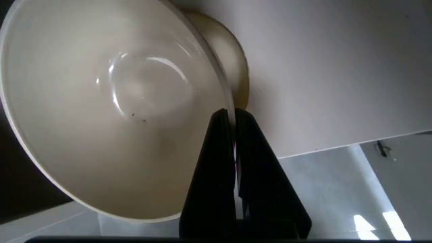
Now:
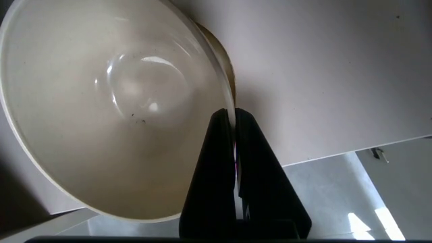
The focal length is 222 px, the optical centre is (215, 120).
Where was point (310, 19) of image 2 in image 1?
[318, 16]
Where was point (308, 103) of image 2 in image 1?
[313, 98]
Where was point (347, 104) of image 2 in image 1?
[352, 100]
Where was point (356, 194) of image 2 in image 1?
[362, 193]
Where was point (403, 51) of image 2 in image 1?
[408, 49]
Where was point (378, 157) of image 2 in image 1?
[385, 155]
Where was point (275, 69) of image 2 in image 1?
[281, 65]
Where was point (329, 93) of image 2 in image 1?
[333, 89]
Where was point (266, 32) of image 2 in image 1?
[274, 28]
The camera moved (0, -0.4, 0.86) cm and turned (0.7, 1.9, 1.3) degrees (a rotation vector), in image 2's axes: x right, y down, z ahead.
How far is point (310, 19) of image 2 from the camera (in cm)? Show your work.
Match in image 1: (318, 16)
Lens distortion: small
With the camera's turn undone = (318, 16) rotated by (-0.7, -1.9, -1.3) degrees = (306, 19)
Disparity in x = 306 - 310 = -4 px, too small to triangulate
Depth by eye ≈ 17.8 cm
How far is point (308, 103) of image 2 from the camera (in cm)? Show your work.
Match in image 1: (313, 98)
Lens distortion: small
With the camera's turn undone = (313, 98) rotated by (-0.7, -1.9, -1.3) degrees = (304, 99)
Disparity in x = 304 - 308 = -4 px, too small to triangulate
Depth by eye ≈ 18.0 cm
